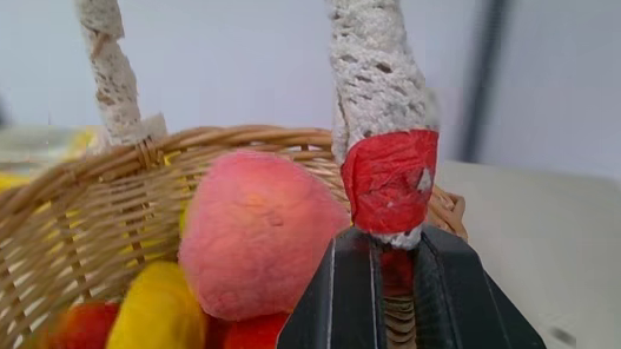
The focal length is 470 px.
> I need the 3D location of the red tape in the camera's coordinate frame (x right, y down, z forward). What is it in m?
(0.007, -0.009, 0.083)
